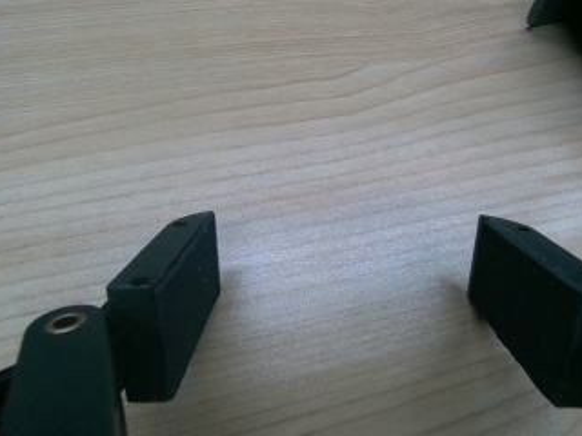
Estimate the true distance between the point at column 4, row 153 and the point at column 491, row 336. In centimeters, please. Roughly is fine.
Answer:
16 centimeters
Figure out the depth difference between the point at column 282, row 102 and the closer point at column 521, row 298
In centimeters, please. Roughly is fine.
Answer:
7 centimeters
Need to know if the point at column 391, row 198 is further from the camera than the point at column 482, row 327.
Answer:
yes
checking depth order, the point at column 491, row 336 or the point at column 4, row 153 nearer the camera?
Answer:
the point at column 491, row 336
Could you tell me how far apart the point at column 391, row 198 and the point at column 482, row 327 really are (centimeters)? Roughly is fine.
Answer:
4 centimeters
Please verify whether the lens is less than 22 centimeters from the point at column 288, row 409.
Answer:
yes
